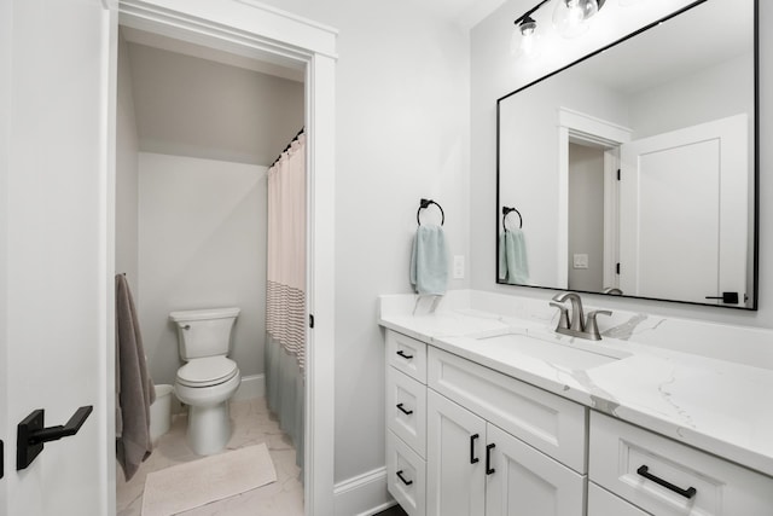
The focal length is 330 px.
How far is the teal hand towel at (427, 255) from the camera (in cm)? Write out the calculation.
Edges: (431, 224), (428, 295)
Physical span: about 35.8 cm
Span in the image = sqrt((431 - 428)^2 + (295 - 224)^2) = 71 px
Depth = focal length * physical span / span in the image = 330 * 35.8 / 71 = 166.4 cm
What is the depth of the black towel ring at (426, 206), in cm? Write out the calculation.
Edges: (416, 214), (444, 214)
Physical span: about 14.9 cm
Span in the image = 444 - 416 = 28 px
Depth = focal length * physical span / span in the image = 330 * 14.9 / 28 = 175.6 cm
